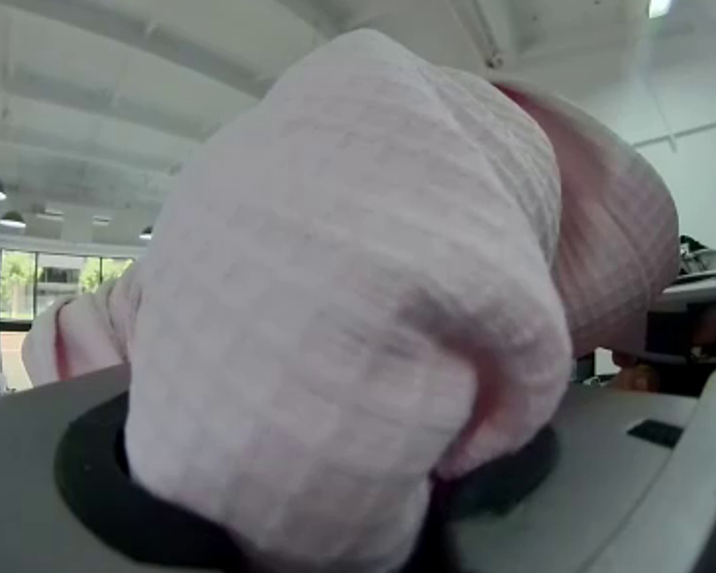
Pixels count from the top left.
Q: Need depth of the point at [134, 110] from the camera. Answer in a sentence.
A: Seen from the camera, the point at [134, 110] lies at a depth of 2.68 m.
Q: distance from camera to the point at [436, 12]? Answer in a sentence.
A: From the viewpoint of this photo, the point at [436, 12] is 1.97 m away.
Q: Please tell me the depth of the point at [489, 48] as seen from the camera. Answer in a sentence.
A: The distance from the camera to the point at [489, 48] is 2.27 m.
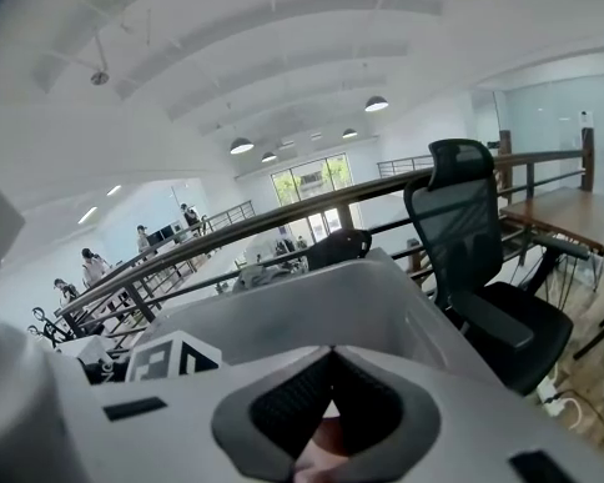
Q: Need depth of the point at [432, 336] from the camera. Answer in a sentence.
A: Seen from the camera, the point at [432, 336] lies at a depth of 0.12 m.
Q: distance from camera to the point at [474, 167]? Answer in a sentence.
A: From the viewpoint of this photo, the point at [474, 167] is 0.51 m away.
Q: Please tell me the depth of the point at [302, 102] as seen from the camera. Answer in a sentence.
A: The distance from the camera to the point at [302, 102] is 4.33 m.
